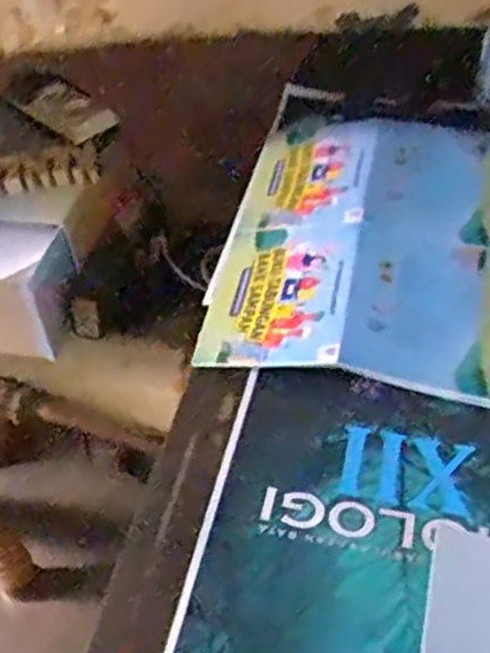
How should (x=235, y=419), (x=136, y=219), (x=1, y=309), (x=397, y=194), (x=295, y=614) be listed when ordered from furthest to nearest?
(x=136, y=219), (x=1, y=309), (x=397, y=194), (x=235, y=419), (x=295, y=614)

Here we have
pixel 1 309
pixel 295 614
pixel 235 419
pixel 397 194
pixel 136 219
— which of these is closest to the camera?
pixel 295 614

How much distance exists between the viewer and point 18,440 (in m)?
1.01

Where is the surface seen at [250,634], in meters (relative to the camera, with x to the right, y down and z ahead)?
(0.003, 0.176, 0.416)

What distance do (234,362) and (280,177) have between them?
0.23m

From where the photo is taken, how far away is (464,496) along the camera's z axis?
1.518ft

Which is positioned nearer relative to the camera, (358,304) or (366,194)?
(358,304)

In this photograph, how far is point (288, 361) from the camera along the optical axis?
0.53 metres

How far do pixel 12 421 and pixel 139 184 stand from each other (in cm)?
37.1

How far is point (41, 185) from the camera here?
844 millimetres

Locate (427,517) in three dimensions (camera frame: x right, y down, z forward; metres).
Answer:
(0.112, 0.118, 0.456)

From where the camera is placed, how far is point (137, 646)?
0.41 metres

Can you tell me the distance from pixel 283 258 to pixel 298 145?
0.16 meters

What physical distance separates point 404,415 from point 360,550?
0.11 metres

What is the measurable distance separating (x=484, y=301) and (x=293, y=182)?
8.44 inches

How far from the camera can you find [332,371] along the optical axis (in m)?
0.52

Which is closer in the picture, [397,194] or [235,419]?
[235,419]

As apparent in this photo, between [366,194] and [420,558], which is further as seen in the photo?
[366,194]

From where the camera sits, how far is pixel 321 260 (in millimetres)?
593

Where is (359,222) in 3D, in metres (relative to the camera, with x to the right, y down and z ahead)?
(0.094, -0.085, 0.619)

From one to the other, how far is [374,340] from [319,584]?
0.592 ft

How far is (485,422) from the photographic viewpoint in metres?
0.50

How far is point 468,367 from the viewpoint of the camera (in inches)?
20.62
